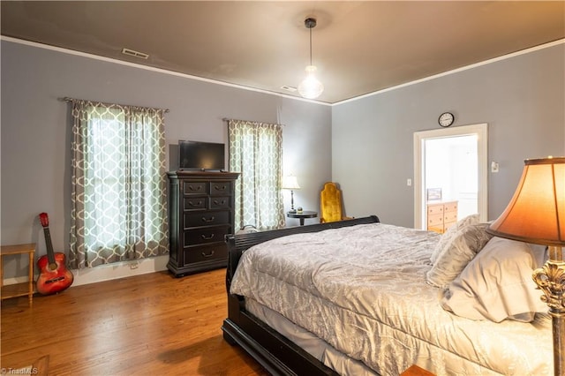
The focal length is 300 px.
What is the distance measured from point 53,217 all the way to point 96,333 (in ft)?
5.68

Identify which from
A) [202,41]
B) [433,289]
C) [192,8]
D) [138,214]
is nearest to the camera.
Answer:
[433,289]

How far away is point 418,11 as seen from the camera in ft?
8.85

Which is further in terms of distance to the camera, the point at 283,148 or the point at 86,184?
the point at 283,148

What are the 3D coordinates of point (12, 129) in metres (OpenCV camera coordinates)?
(-2.93, -0.64, 3.23)

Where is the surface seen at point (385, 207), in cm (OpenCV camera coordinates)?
(177, 34, 512)

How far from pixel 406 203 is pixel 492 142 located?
1.45 m

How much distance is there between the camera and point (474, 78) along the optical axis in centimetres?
401

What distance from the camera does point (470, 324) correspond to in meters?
1.16

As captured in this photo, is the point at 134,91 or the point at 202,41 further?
the point at 134,91

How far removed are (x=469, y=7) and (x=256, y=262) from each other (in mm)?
2869

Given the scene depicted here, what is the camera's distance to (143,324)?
2633mm

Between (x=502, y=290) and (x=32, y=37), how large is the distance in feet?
14.9

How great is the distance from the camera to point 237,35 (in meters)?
3.14

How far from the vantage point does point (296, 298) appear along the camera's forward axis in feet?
5.86

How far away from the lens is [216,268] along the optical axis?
421 cm

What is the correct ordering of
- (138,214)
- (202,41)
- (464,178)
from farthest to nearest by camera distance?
(464,178)
(138,214)
(202,41)

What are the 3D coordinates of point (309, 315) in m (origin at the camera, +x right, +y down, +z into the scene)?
(0.15, 0.72, 1.69)

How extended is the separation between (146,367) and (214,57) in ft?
10.9

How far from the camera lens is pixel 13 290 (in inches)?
120

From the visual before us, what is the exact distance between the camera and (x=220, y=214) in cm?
421

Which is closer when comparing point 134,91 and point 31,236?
point 31,236

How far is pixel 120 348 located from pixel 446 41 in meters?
4.32
